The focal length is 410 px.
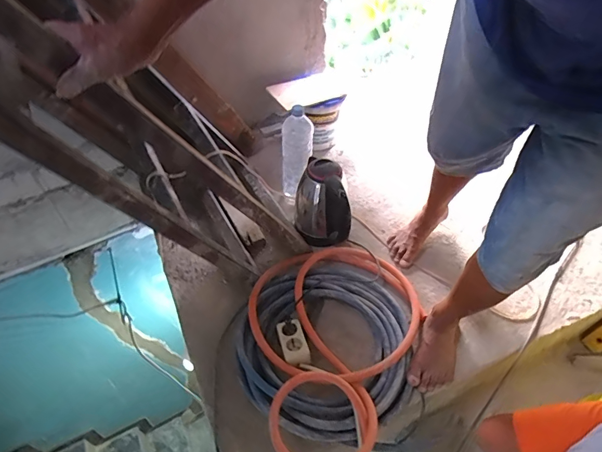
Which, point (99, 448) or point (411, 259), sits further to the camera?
point (99, 448)

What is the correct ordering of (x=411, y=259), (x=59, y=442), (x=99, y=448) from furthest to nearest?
1. (x=99, y=448)
2. (x=59, y=442)
3. (x=411, y=259)

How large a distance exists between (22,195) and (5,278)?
32.7 centimetres

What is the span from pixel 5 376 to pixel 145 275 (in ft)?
2.11

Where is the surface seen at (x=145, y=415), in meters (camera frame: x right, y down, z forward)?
(-0.958, 1.168, 2.483)

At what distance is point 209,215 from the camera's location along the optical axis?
3.970ft

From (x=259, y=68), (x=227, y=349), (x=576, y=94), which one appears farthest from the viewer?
(x=259, y=68)

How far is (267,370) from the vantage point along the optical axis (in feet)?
2.85

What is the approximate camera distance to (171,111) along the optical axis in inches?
39.97

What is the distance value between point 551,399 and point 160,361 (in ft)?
5.66

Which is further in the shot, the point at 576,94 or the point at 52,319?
the point at 52,319

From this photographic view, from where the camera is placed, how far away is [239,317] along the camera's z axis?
0.99 meters

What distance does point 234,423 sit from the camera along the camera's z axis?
848mm

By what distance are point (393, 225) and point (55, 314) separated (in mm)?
1281

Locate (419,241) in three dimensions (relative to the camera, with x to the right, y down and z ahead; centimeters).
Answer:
(31.6, 4.1, 109.8)

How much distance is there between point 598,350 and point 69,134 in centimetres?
153.8

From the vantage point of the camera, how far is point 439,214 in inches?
41.98

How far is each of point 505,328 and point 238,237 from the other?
2.313 feet

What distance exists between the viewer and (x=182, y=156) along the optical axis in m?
0.69

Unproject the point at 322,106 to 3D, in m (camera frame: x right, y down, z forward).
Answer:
(0.065, -0.370, 1.273)

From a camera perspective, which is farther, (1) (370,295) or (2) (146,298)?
(2) (146,298)

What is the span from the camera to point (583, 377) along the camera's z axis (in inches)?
41.18

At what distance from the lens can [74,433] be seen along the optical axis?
2.15m
